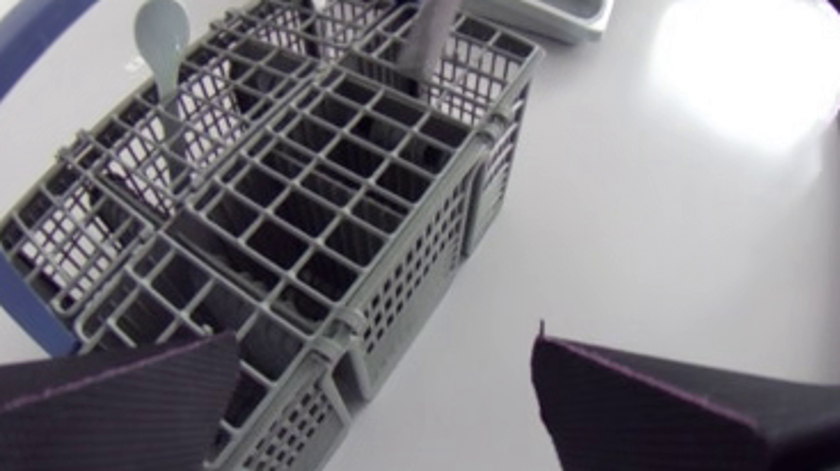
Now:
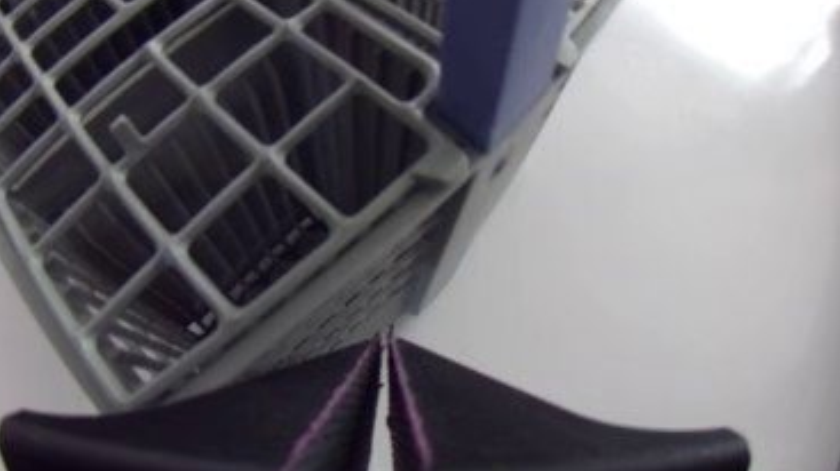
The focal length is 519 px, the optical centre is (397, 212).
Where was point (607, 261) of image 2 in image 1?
hidden
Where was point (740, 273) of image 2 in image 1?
hidden
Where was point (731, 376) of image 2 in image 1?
hidden
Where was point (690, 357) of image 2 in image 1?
hidden
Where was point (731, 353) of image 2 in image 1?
hidden
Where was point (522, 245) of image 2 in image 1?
hidden
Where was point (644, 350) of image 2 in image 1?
hidden
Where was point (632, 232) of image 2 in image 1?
hidden
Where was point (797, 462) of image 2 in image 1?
out of view
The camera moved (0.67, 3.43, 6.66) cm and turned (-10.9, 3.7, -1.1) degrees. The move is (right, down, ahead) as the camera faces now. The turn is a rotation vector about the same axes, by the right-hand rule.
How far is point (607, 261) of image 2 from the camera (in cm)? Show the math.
Match in image 1: hidden, so can't triangulate
Depth by eye ~ 19.9 cm
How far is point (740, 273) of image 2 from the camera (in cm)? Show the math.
Match in image 1: hidden, so can't triangulate
Depth by eye ~ 19.9 cm
